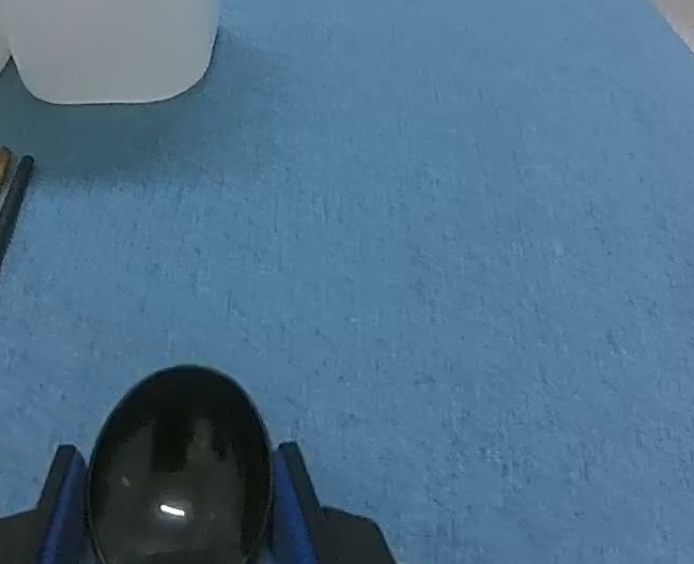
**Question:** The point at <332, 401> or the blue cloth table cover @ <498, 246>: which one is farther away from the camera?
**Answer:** the blue cloth table cover @ <498, 246>

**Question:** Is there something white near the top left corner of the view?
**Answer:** Yes, there is.

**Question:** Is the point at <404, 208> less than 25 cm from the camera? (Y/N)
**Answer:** Y

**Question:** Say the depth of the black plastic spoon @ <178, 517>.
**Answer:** 10.1 cm

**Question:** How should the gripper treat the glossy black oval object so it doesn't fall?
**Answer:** Keep a steady, gentle grip.

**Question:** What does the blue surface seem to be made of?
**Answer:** It seems to be made of woven fabric.

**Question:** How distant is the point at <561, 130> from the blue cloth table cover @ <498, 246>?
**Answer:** 5.8 cm

